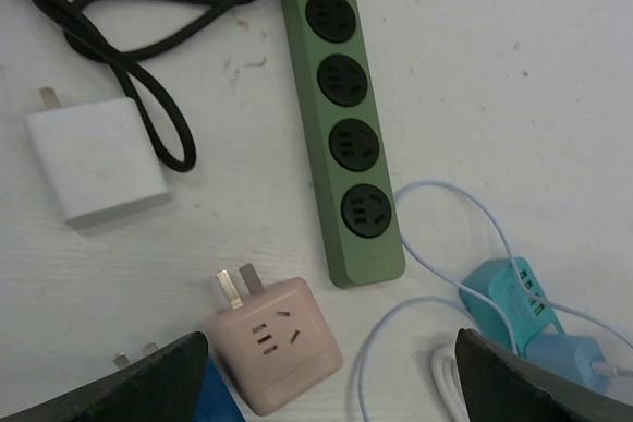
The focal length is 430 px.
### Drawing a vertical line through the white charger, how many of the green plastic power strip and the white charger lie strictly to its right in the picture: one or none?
one

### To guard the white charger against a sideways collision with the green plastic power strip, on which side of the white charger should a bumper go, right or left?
right

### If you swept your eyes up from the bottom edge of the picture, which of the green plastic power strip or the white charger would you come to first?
the white charger

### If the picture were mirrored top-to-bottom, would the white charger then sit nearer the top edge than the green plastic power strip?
yes

